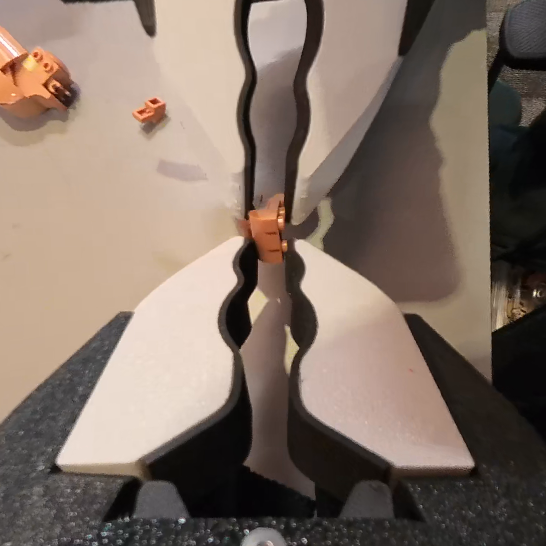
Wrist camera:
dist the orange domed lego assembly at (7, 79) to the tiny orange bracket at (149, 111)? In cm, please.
7.4 cm
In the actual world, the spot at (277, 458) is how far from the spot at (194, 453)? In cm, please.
9.8 cm
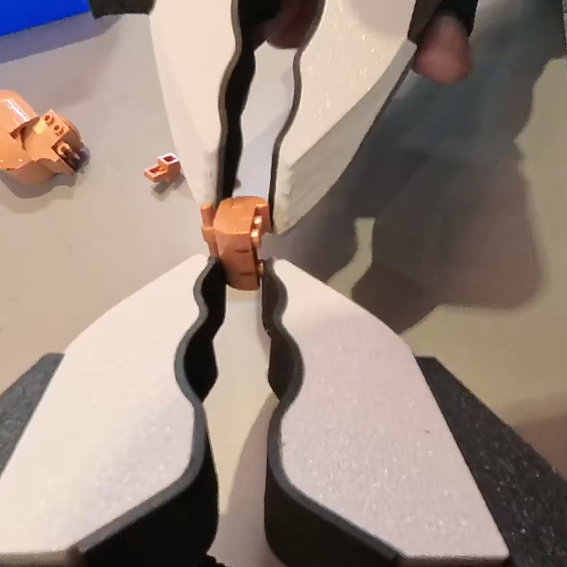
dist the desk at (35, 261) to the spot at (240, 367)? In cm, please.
11.7 cm
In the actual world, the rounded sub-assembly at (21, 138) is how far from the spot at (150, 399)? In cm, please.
21.8 cm
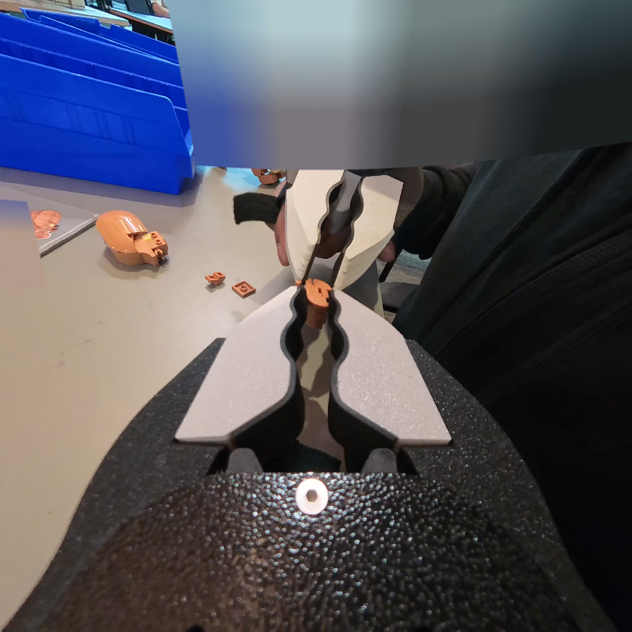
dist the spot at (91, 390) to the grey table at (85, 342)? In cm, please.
3.9 cm
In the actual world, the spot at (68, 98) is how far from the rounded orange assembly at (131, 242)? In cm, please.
16.3 cm
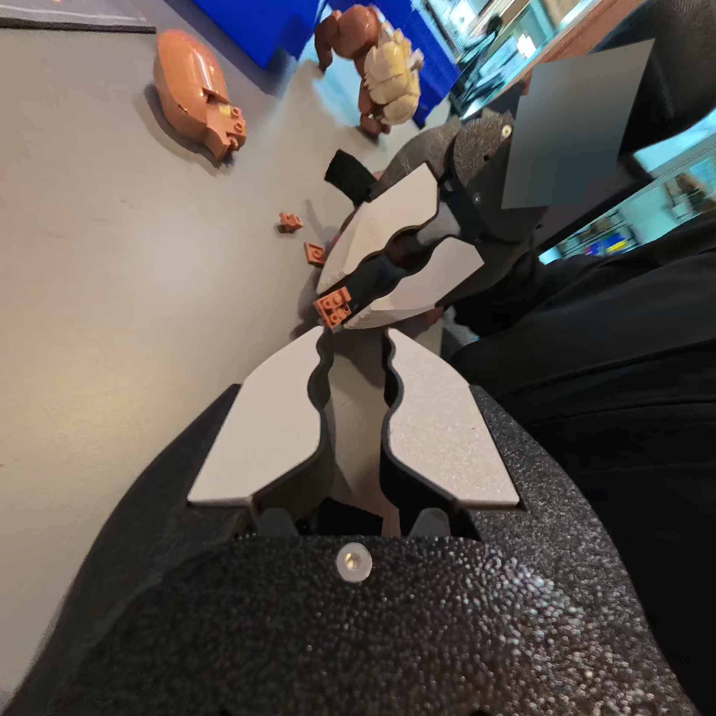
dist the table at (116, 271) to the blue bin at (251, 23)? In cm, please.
25.1 cm
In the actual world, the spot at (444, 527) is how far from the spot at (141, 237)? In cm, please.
16.4 cm
